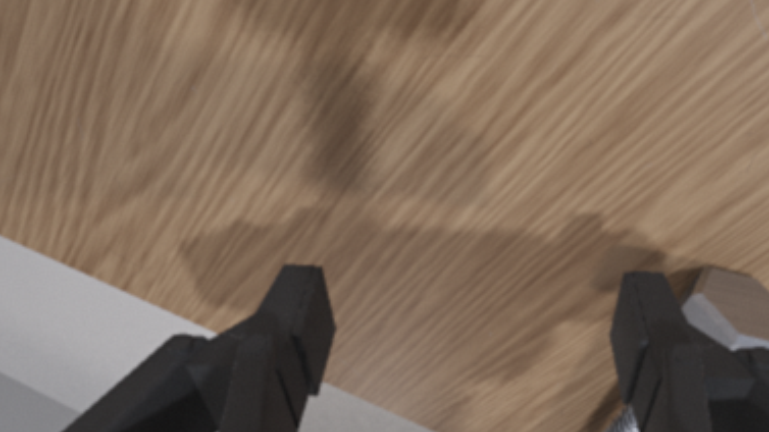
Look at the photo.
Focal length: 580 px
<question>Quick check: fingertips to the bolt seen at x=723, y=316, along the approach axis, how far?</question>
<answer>1.5 centimetres</answer>
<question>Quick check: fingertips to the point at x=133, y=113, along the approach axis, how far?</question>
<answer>4.1 centimetres</answer>
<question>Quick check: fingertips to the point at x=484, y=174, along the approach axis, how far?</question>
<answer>4.0 centimetres</answer>
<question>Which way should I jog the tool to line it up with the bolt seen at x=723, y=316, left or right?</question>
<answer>right</answer>
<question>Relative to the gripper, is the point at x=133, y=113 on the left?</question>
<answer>yes</answer>
